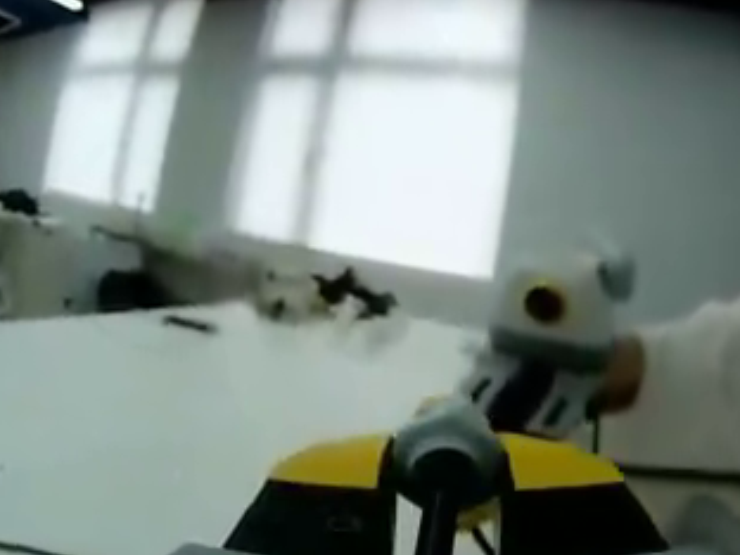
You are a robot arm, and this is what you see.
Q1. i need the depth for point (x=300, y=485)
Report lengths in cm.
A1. 8.7cm.

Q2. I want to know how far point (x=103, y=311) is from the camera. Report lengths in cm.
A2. 155.8cm.

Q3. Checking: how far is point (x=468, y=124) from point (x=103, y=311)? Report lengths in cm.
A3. 189.4cm.

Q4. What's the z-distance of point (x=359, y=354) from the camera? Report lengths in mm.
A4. 1464mm.

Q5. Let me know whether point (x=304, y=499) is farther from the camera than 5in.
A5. No.

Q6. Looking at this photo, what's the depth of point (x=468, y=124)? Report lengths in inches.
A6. 95.3in.

